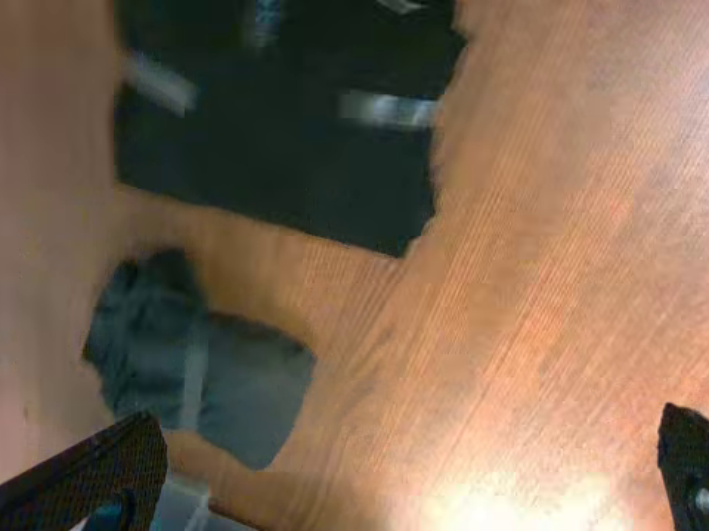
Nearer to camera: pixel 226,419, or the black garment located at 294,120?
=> The black garment located at 294,120
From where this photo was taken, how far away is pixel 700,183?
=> Approximately 238 mm
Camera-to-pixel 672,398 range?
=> Approximately 288 mm
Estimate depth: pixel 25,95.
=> Approximately 331 mm
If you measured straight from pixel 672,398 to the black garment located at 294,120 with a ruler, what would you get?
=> Approximately 284 mm
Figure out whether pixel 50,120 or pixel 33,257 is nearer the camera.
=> Pixel 50,120
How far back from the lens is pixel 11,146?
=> Approximately 350 mm
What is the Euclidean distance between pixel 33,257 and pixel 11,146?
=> Approximately 84 mm
